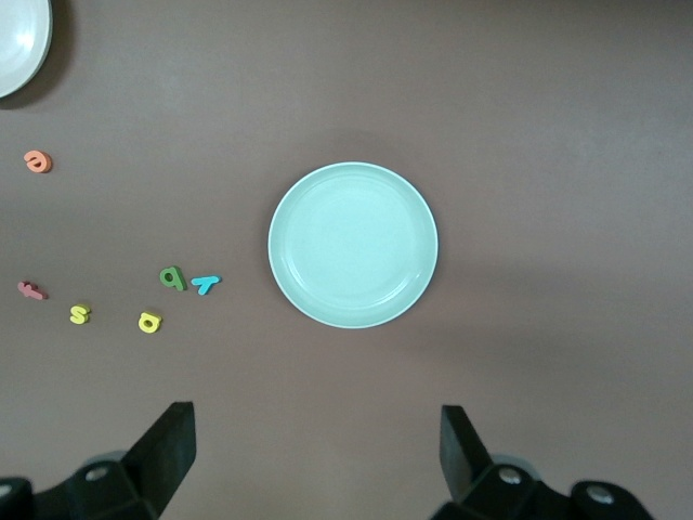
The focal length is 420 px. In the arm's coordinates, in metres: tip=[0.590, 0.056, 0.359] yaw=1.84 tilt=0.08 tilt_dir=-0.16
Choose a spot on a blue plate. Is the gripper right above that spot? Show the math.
Blue plate: pixel (352, 246)
Spot straight below the gripper: (347, 255)
Error right in the picture: about 0.006 m
Error up in the picture: about 0.011 m
Picture right, in the arm's axes = (cos(yaw), sin(yaw)) = (cos(1.84), sin(1.84)) = (-0.266, 0.964)
Picture up, in the arm's axes = (-sin(yaw), cos(yaw)) = (-0.964, -0.266)
Move = error right * picture right + error up * picture up = 0.006 * (-0.266, 0.964) + 0.011 * (-0.964, -0.266) = (-0.012, 0.003) m
Target = tip + move = (0.590, 0.056) + (-0.012, 0.003) = (0.578, 0.059) m
Length of the move = sqrt((-0.012)^2 + 0.003^2) = 0.012 m
Lined up (within 0.02 m)? 0.012 < 0.02, so yes
